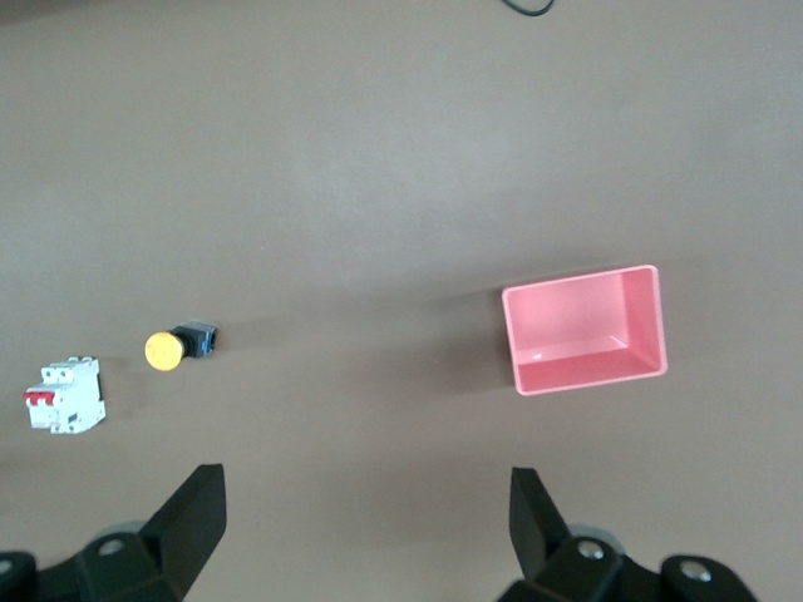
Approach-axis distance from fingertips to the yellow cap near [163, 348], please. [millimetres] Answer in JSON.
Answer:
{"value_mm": 323}
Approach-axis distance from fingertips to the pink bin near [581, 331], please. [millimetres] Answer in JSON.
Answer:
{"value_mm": 369}
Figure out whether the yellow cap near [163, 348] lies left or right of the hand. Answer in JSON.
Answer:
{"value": "left"}
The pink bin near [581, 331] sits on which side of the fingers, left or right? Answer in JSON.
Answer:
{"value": "right"}
